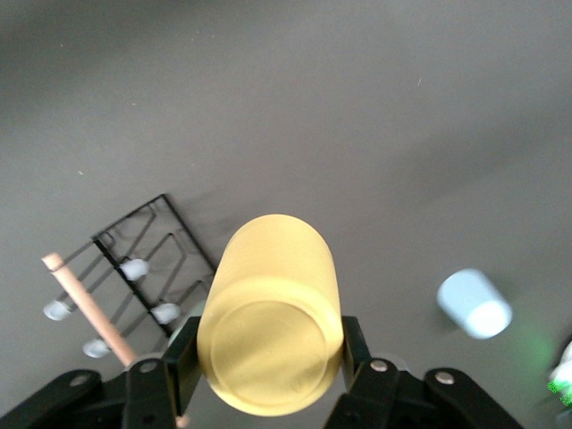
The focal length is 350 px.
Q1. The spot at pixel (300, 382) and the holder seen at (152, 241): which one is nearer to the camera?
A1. That's the spot at pixel (300, 382).

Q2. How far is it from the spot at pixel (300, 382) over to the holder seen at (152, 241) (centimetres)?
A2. Just about 45.1 centimetres.

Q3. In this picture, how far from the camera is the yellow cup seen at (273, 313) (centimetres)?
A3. 12.3 centimetres from the camera.

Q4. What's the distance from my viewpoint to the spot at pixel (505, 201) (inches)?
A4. I'd estimate 20.3 inches.

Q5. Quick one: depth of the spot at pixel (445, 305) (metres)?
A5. The depth is 0.550 metres.

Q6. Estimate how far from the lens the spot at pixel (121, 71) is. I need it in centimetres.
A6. Looks like 45.4 centimetres.

